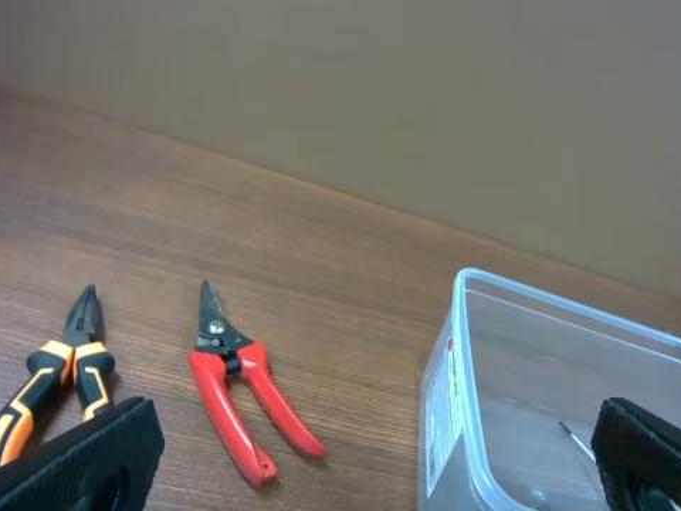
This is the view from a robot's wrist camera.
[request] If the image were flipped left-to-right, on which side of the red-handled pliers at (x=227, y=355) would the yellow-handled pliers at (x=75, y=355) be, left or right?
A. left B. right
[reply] B. right
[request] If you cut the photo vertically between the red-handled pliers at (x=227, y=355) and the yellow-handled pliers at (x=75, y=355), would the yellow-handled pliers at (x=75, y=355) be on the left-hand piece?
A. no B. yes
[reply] B. yes
